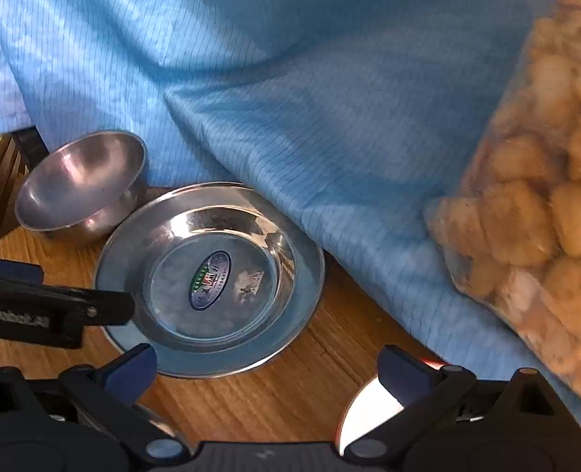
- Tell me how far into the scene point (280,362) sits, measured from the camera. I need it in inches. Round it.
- 8 in.
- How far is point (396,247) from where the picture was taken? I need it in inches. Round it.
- 7 in.
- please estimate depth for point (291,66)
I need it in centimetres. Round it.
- 24 cm.
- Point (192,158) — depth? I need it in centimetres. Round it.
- 31 cm.
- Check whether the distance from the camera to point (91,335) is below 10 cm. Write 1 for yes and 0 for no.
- 0
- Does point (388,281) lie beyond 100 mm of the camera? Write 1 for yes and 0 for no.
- 1
